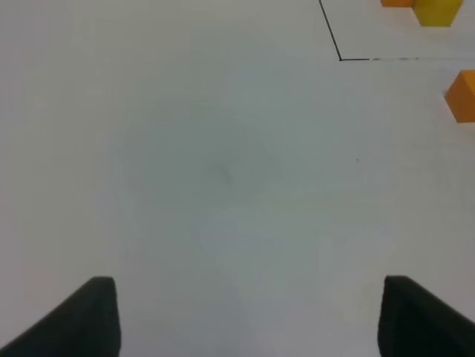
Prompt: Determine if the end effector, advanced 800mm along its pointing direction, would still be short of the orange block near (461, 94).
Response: No.

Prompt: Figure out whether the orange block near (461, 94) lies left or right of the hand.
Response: I'm going with right.

